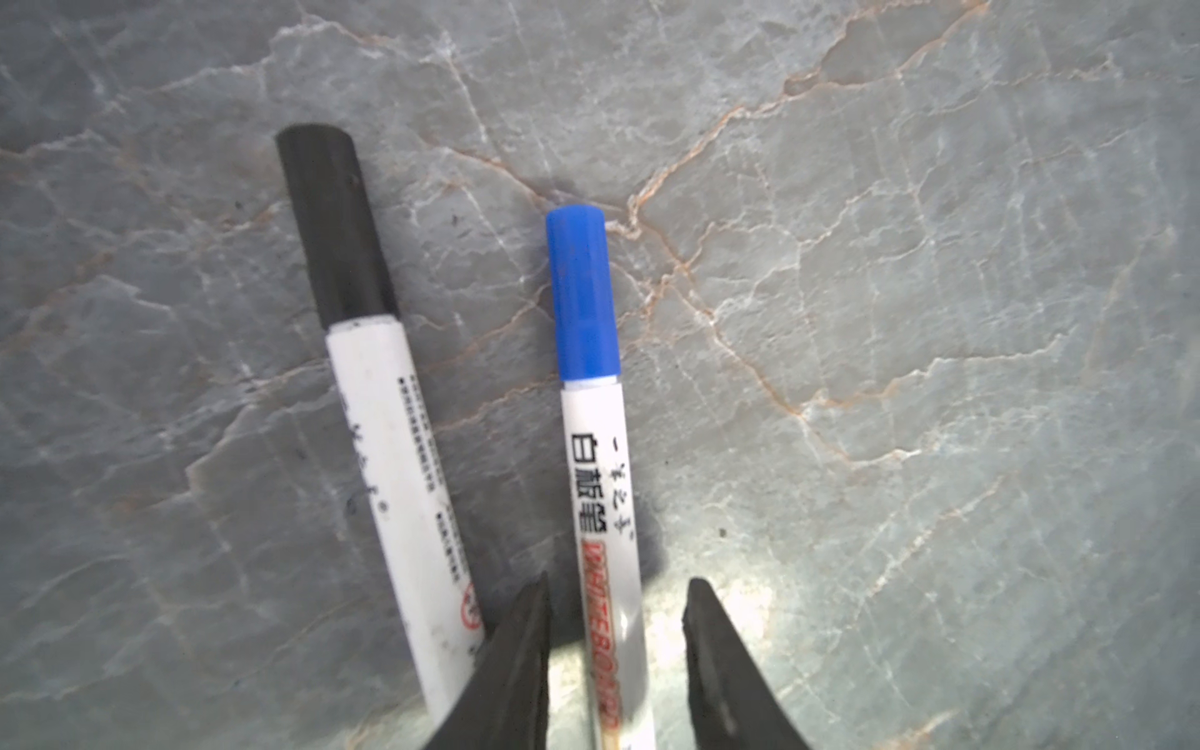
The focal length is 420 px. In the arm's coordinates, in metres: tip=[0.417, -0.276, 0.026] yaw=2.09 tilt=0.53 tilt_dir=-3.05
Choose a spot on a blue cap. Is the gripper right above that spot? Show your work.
Blue cap: pixel (585, 319)
Going straight down, the gripper lands at: (604, 613)
Offset right in the picture ≈ -0.005 m
Offset up in the picture ≈ 0.060 m
Picture right, in the arm's axes = (cos(yaw), sin(yaw)) = (cos(2.09), sin(2.09)) = (-0.496, 0.868)
Picture up, in the arm's axes = (-sin(yaw), cos(yaw)) = (-0.868, -0.496)
Move = offset right · picture right + offset up · picture up = -0.005 · (-0.496, 0.868) + 0.060 · (-0.868, -0.496) = (-0.050, -0.034) m
Goal = tip + move = (0.417, -0.276) + (-0.050, -0.034) = (0.367, -0.310) m
Length of the move = √((-0.050)² + (-0.034)²) = 0.060 m
Lined up (within 0.02 m)? 0.060 ≥ 0.02, so no
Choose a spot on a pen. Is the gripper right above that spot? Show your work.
Pen: pixel (347, 269)
Going straight down, the gripper lands at: (604, 613)
Offset right in the picture ≈ -0.049 m
Offset up in the picture ≈ 0.069 m
Picture right, in the arm's axes = (cos(yaw), sin(yaw)) = (cos(2.09), sin(2.09)) = (-0.496, 0.868)
Picture up, in the arm's axes = (-sin(yaw), cos(yaw)) = (-0.868, -0.496)
Move = offset right · picture right + offset up · picture up = -0.049 · (-0.496, 0.868) + 0.069 · (-0.868, -0.496) = (-0.036, -0.077) m
Goal = tip + move = (0.417, -0.276) + (-0.036, -0.077) = (0.381, -0.353) m
Length of the move = √((-0.036)² + (-0.077)²) = 0.085 m
Lined up (within 0.02 m)? 0.085 ≥ 0.02, so no
